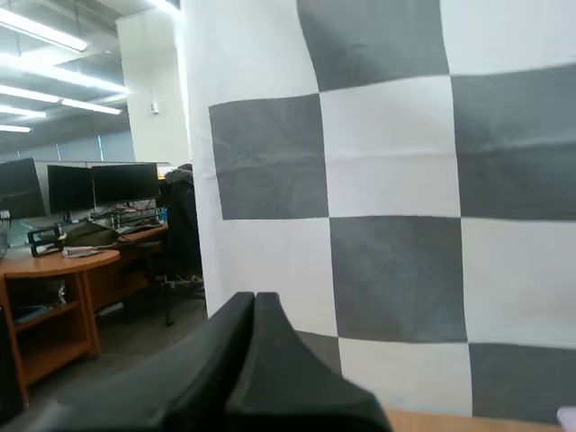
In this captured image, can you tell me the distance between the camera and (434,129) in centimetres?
37.2

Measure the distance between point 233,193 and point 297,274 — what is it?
0.456 ft

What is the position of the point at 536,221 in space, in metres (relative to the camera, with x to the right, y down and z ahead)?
(0.246, 0.007, 0.351)

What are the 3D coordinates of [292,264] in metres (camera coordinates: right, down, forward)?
(-0.002, 0.064, 0.459)

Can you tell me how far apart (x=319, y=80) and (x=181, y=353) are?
0.399m

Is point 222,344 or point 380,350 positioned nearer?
point 222,344

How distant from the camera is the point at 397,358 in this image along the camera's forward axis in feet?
1.414

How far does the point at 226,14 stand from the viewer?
0.444 metres

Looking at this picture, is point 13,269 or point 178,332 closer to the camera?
point 13,269

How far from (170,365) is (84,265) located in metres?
2.088

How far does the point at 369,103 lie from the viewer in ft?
1.309

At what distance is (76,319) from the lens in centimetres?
232.3

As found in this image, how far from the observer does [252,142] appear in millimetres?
460

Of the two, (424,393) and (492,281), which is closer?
(492,281)

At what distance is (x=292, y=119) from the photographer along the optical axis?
44.0 centimetres

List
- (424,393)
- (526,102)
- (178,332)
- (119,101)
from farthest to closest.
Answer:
(119,101) > (178,332) > (424,393) > (526,102)

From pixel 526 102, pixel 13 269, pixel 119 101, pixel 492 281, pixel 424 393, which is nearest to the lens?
pixel 526 102

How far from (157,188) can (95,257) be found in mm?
1620

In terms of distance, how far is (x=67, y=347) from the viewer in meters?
2.247

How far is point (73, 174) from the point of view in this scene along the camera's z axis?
2.672 meters

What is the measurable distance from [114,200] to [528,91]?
128.59 inches

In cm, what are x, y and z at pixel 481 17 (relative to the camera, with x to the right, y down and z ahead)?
(19.0, -20.2, 35.3)

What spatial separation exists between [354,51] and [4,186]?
274.3cm
